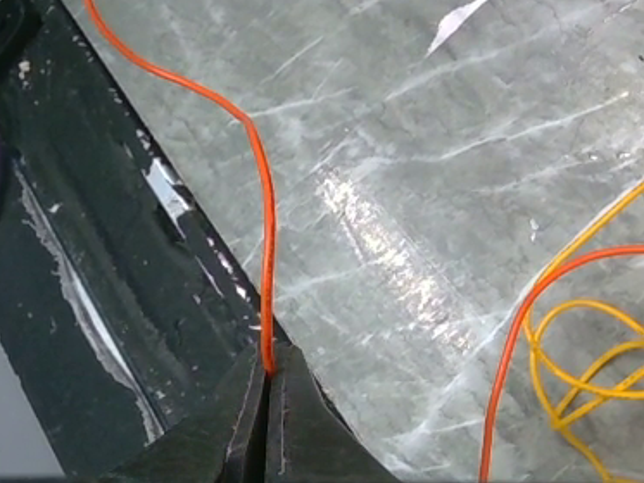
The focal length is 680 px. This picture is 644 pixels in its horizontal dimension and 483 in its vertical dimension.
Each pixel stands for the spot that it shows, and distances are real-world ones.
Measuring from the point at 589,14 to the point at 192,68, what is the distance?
0.151 m

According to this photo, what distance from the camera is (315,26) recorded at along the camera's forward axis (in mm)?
258

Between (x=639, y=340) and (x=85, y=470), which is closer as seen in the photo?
(x=639, y=340)

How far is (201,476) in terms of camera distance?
0.075 meters

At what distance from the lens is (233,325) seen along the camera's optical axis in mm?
256

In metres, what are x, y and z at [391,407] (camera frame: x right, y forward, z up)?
(0.023, 0.225, -0.056)

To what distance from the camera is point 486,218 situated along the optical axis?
220 mm

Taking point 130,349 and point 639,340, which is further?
point 130,349

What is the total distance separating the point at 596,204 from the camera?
20.6 centimetres

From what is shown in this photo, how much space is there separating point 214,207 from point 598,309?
0.144 meters

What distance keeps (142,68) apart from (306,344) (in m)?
0.142

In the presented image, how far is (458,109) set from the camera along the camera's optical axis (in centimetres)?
22.9

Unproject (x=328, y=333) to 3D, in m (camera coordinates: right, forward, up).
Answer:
(0.002, 0.239, -0.033)

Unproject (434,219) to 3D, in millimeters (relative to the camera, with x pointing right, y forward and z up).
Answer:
(37, 227, 7)

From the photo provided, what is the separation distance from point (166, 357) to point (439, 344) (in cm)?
11.1

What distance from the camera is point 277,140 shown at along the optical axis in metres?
0.259

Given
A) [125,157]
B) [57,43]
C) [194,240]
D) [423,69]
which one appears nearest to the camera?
[423,69]

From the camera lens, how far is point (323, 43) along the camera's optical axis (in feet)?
0.837

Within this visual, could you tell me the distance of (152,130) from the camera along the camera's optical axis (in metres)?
0.287

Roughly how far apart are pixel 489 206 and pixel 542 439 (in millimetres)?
74

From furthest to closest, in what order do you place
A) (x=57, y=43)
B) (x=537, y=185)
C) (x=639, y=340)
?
1. (x=57, y=43)
2. (x=537, y=185)
3. (x=639, y=340)

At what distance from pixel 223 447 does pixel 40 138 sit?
266 millimetres

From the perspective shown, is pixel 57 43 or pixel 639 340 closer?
pixel 639 340
